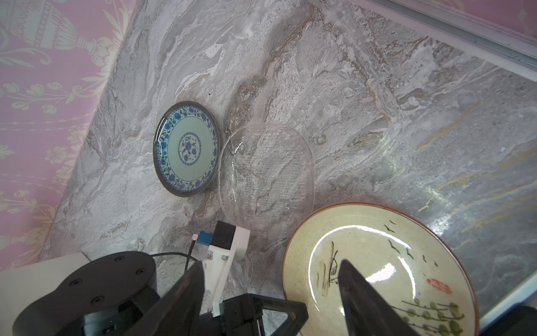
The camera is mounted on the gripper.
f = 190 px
the blue-patterned plate at pixel (188, 149) less than 20 centimetres from the end effector fingertips

no

left shift needed to align gripper with the cream plate at pixel (378, 262)?

no

By how much should the gripper move forward to bring its tips level with the cream plate at pixel (378, 262)? Answer in centimeters. Say it as you would aloud.

eight centimetres

